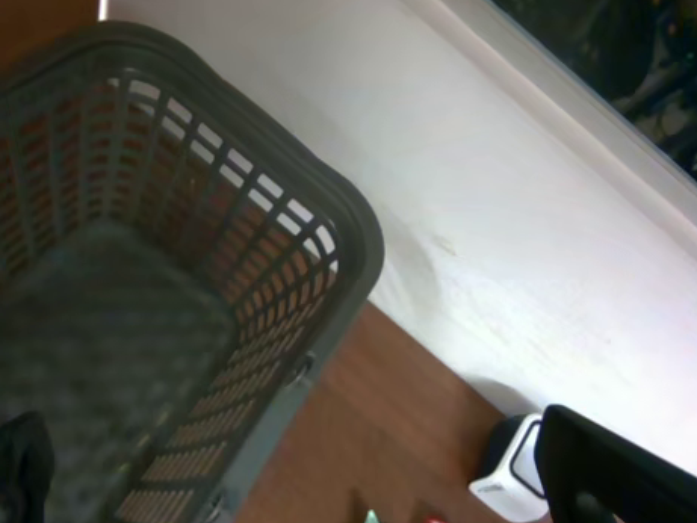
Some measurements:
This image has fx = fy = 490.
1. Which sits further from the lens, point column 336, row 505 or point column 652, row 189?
point column 336, row 505
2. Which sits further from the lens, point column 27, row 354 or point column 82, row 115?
point column 27, row 354
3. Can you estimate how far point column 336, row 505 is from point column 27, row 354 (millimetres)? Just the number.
381
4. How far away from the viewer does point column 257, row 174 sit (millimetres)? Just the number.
412
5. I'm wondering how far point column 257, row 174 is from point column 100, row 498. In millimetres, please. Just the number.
331
